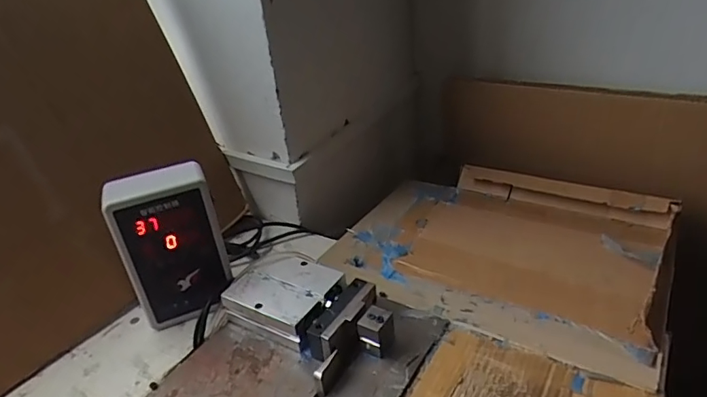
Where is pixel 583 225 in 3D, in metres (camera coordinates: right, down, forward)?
(0.334, 0.039, 0.723)

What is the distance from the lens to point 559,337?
1.735ft

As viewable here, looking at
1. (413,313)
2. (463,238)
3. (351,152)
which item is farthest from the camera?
(351,152)

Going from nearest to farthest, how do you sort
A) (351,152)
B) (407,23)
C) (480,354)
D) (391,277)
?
(480,354) → (391,277) → (407,23) → (351,152)

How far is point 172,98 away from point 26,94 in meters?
0.18

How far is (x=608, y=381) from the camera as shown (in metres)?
0.48

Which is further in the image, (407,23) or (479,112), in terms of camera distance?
(479,112)

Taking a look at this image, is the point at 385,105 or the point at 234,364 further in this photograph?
the point at 385,105

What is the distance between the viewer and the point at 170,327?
61.1 cm

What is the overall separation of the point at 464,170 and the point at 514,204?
10.3 centimetres

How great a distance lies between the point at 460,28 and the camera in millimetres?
721

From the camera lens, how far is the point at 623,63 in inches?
28.39

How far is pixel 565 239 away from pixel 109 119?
0.64 m

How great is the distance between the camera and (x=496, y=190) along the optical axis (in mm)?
807

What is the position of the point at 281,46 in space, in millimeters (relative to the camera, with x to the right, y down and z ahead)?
(-155, -328, 1074)

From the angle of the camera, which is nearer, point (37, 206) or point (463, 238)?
point (37, 206)

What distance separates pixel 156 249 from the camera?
21.91 inches

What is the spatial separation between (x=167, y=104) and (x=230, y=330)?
33.1cm

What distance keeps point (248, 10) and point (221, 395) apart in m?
0.45

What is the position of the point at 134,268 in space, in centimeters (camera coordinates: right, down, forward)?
(-24.5, 7.9, 55.7)

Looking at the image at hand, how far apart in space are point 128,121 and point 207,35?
15.8 centimetres

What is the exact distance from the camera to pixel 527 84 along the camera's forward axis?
0.82 metres

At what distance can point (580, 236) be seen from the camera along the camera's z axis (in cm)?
70.1
